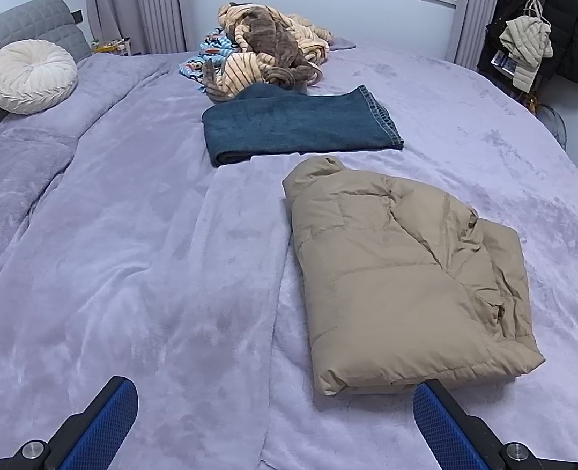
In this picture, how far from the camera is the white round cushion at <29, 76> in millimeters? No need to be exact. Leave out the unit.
747
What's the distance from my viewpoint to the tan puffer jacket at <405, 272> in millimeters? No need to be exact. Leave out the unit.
339
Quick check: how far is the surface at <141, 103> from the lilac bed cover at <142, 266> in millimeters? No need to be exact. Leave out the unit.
577
